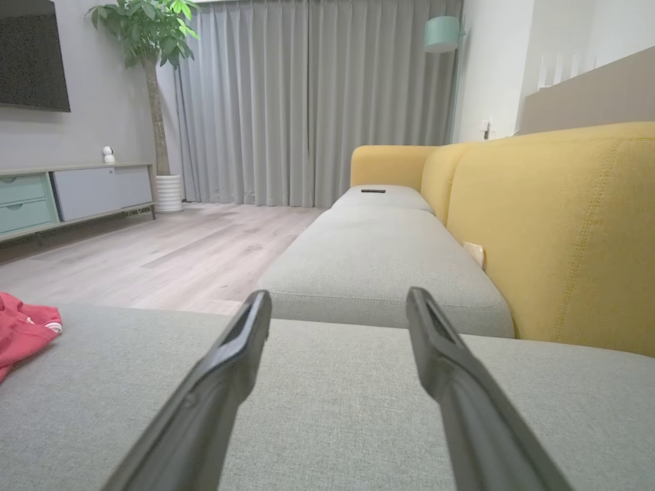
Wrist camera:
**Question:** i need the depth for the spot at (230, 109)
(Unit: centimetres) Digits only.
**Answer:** 379.0

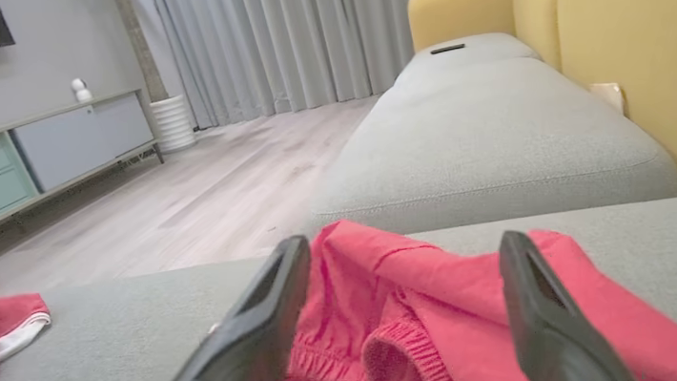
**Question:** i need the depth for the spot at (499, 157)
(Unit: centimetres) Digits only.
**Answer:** 66.2

